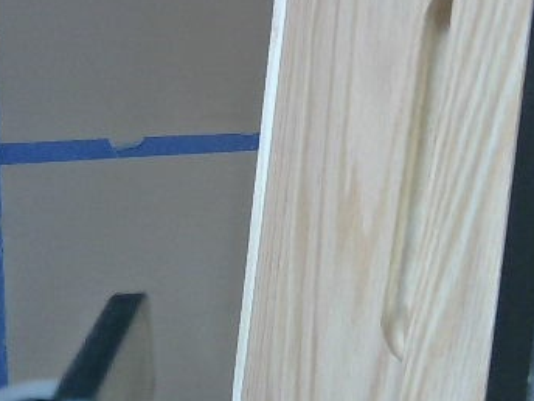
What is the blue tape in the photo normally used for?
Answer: Tape like this is normally used for masking off or marking areas on a surface.
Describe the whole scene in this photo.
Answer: A pale wooden board with a visible grain and a long groove runs up the right side of the view. To its left is a plain grey-brown surface crossed by strips of blue tape. A blurry dark-topped object pokes in at the lower left, and a dark strip borders the right edge.
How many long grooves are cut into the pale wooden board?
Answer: There is one long groove in the board.
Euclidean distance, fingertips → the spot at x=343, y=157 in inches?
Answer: 5.3 inches
